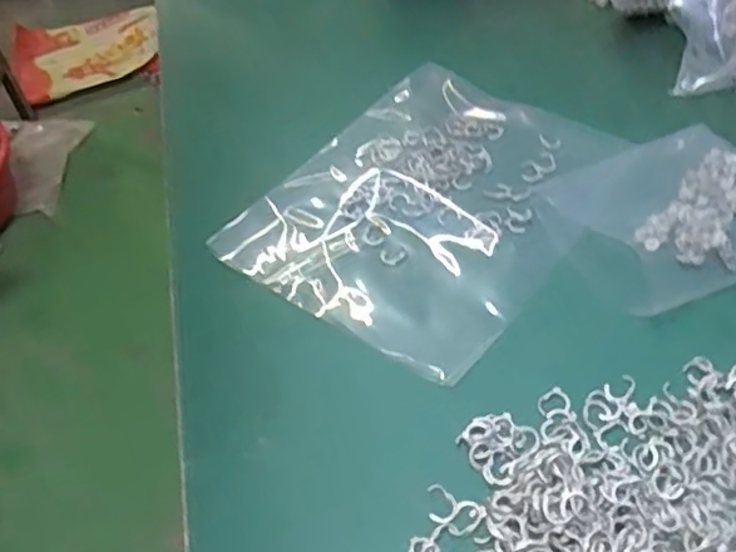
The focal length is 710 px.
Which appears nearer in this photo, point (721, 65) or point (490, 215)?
point (490, 215)

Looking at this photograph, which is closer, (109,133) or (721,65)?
(721,65)

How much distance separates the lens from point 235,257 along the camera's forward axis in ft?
1.71

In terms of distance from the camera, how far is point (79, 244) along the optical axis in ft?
5.27

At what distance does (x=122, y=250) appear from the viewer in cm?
156.8

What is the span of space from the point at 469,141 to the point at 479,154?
0.067ft

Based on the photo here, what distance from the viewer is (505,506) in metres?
0.37

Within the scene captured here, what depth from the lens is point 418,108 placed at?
62.0cm

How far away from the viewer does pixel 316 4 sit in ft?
2.55

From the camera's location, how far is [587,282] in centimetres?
48.2

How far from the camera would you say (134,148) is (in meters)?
1.78

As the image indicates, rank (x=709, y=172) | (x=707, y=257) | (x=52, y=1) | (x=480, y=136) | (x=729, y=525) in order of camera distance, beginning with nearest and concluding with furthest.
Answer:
(x=729, y=525)
(x=707, y=257)
(x=709, y=172)
(x=480, y=136)
(x=52, y=1)

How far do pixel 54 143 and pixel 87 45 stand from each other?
361mm

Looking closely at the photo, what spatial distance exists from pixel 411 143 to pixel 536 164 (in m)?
0.10

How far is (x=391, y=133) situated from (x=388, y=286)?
0.540ft

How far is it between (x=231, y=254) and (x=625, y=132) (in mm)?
345

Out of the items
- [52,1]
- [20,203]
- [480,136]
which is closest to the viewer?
[480,136]

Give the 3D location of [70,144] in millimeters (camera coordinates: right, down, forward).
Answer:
(-731, -323, 1774)

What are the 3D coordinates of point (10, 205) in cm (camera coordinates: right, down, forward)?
(-80.6, -16.0, 163.1)

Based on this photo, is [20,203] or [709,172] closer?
[709,172]

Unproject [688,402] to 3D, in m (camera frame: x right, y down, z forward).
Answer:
(0.189, 0.074, 0.410)

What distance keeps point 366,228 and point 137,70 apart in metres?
1.59

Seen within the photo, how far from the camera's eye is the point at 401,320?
0.48m
